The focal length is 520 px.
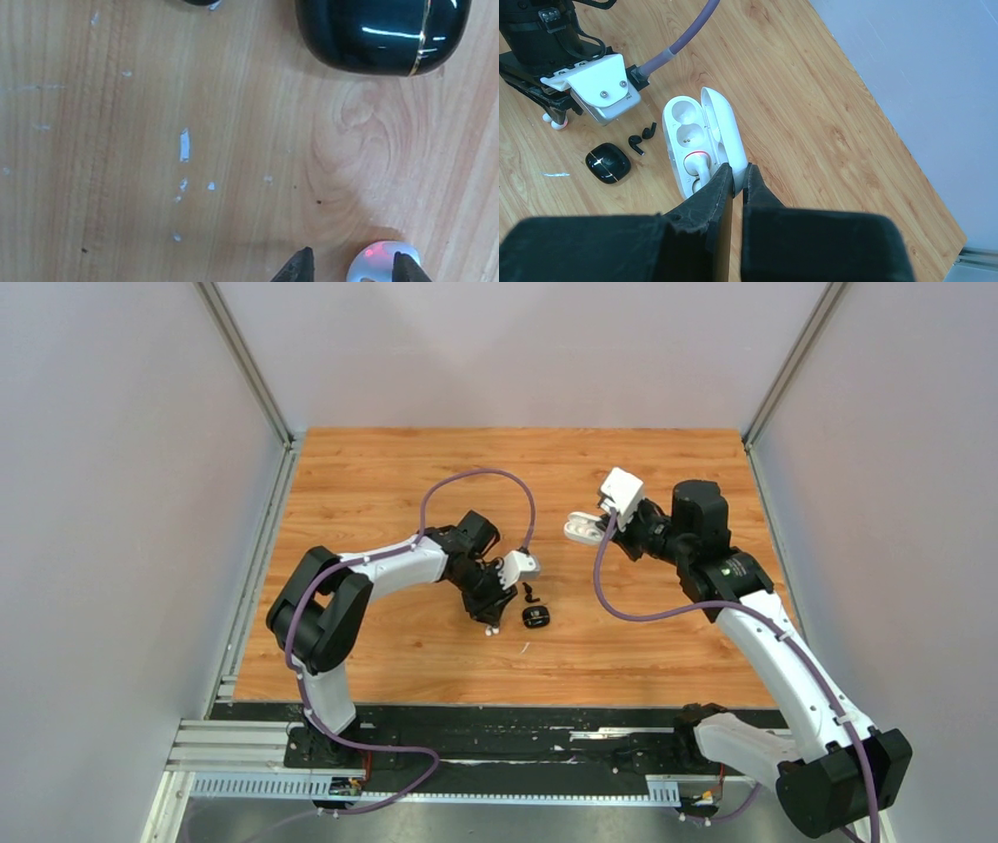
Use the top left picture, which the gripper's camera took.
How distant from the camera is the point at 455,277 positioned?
0.163 metres

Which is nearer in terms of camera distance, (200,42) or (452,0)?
(452,0)

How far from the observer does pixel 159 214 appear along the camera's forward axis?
15.3cm

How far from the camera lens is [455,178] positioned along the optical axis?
156 millimetres

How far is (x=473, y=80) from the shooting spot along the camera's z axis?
0.150m

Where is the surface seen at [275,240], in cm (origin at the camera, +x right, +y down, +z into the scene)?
(0.8, 3.0, 15.6)

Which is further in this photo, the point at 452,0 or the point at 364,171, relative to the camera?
the point at 364,171

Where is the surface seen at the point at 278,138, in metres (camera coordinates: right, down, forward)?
(0.009, -0.001, 0.151)

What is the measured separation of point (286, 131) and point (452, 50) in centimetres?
5.1

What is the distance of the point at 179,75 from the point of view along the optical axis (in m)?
0.146

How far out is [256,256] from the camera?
0.157 metres

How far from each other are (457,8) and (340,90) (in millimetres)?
39

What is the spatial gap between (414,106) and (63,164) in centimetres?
9.8

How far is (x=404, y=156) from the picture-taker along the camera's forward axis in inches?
6.05

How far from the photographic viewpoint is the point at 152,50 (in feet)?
0.474

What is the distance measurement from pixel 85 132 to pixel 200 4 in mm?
45

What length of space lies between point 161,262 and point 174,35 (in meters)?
0.064

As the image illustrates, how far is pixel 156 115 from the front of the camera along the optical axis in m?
0.148

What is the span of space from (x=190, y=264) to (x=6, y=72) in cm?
6.8

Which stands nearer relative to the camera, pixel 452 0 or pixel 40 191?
pixel 452 0

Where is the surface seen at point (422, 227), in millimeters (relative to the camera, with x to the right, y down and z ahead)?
(55, 27, 159)
